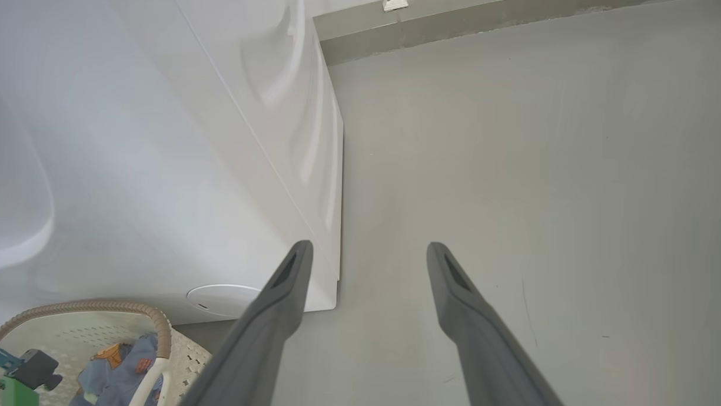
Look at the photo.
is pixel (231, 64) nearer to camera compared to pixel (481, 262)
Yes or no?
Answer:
Yes.
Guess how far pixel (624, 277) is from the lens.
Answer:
33.2 centimeters.
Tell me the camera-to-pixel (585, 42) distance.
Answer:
66.6 centimeters.
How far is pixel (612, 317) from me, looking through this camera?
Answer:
31.0 centimeters.
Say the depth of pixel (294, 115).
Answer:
31.0 centimeters.
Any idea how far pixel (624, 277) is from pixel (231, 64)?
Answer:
45.9 centimeters.
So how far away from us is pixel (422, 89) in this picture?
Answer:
67.8 centimeters.
